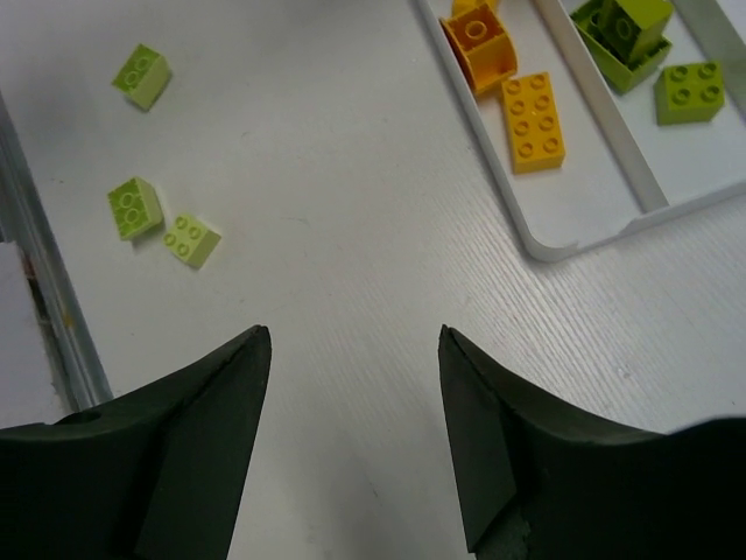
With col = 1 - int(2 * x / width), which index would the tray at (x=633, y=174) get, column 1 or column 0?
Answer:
Column 0
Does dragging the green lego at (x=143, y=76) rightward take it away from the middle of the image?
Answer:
No
